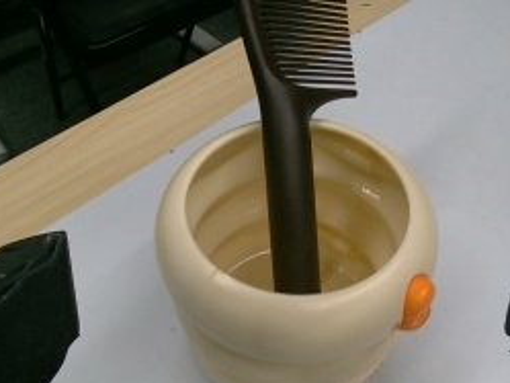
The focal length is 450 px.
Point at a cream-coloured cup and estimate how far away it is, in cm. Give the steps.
Pixel: (291, 351)
Edge pixels: (177, 306), (432, 211)
Size in the image = √((432 − 177)² + (306 − 211)²) = 272 px
Real size ≈ 9.4 cm
Distance = focal length × real size / size in the image = 450 × 9.4 / 272 = 15.6 cm
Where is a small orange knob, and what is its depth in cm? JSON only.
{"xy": [420, 289], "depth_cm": 14.0}
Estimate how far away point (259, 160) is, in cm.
19.6
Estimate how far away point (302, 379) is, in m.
0.164
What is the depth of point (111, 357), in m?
0.227
